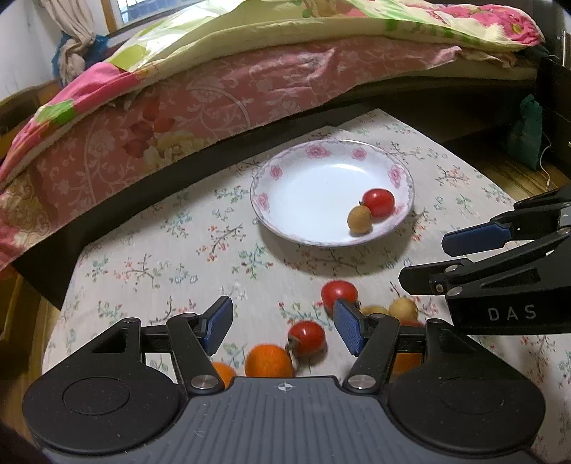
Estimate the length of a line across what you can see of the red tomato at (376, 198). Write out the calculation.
Real size ~ 3.2 cm
Opposite edges: (369, 190), (390, 214)
Size in pixels = sqrt((390 - 369)**2 + (214 - 190)**2) = 32 px
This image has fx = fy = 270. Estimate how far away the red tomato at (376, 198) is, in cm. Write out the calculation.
Distance = focal length * real size / size in pixels = 270 * 3.2 / 32 = 27.0 cm
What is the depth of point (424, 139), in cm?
36.4
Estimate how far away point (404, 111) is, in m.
0.449
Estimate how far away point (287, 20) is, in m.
0.295
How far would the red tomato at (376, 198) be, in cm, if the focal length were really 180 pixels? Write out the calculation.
Distance = focal length * real size / size in pixels = 180 * 3.2 / 32 = 18.0 cm
